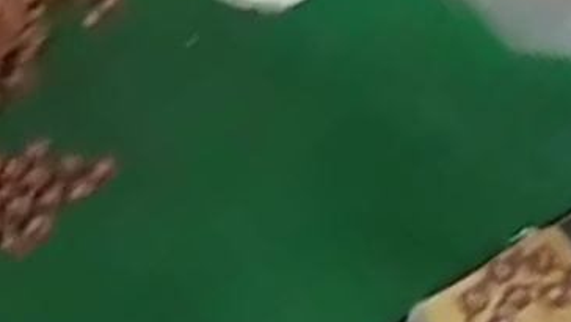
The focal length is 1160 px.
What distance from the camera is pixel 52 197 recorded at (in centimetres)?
42.9

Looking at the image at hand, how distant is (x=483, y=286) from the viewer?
369 mm

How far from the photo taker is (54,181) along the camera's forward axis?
1.412 feet

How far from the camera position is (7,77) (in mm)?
449

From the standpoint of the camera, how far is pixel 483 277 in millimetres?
370

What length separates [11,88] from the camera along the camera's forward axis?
450 millimetres
